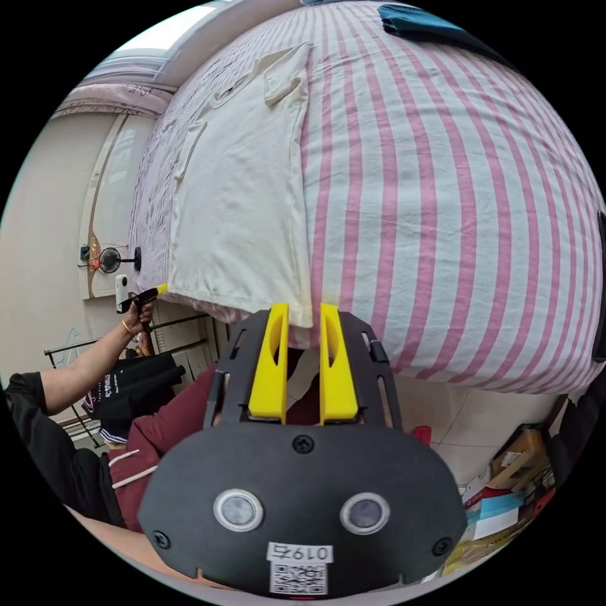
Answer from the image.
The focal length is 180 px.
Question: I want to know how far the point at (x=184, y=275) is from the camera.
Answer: 14.6 in

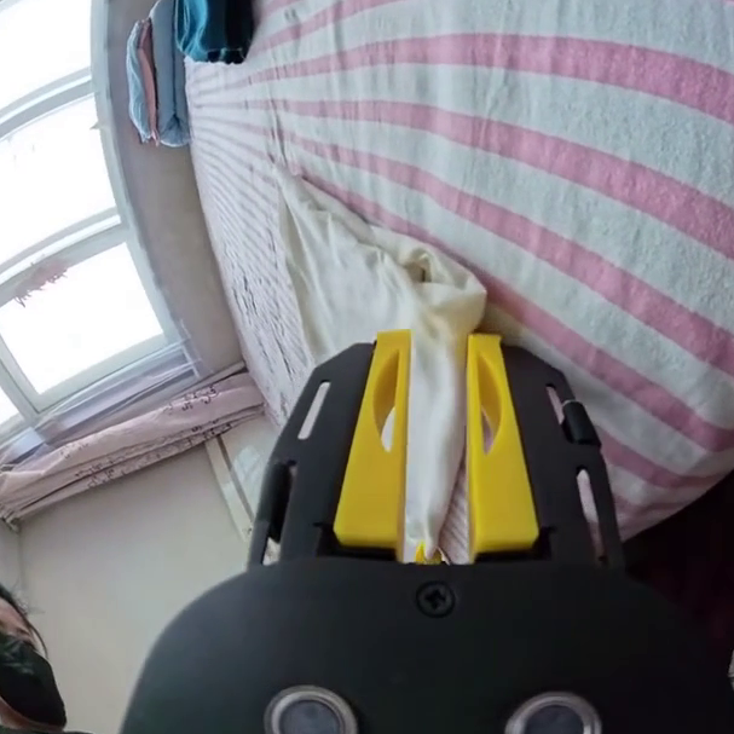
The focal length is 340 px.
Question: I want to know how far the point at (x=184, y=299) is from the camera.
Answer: 70.3 in

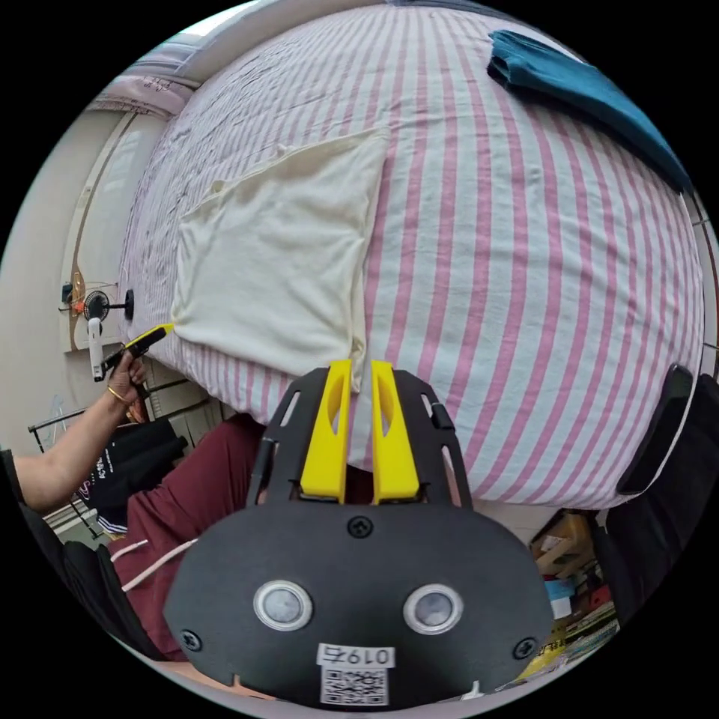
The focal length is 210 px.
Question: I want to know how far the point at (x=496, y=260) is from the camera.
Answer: 5.7 in

